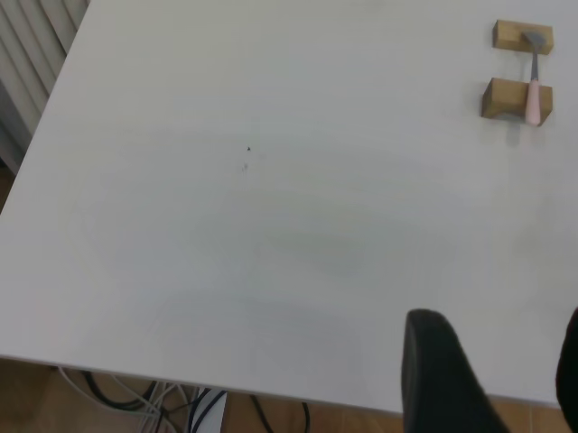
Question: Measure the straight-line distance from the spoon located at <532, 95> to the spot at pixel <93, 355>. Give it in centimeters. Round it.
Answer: Estimated: 47 centimeters.

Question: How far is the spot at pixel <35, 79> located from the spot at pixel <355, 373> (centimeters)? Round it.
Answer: Estimated: 106 centimeters.

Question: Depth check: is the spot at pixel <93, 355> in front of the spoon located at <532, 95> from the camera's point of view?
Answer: Yes.

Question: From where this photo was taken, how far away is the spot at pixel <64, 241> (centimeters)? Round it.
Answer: Close to 51 centimeters.

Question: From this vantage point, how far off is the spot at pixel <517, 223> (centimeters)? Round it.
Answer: The depth is 52 centimeters.

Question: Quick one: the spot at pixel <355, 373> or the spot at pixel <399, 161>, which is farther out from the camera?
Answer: Probably the spot at pixel <399, 161>.

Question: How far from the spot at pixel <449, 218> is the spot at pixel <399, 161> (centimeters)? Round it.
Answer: Just about 8 centimeters.

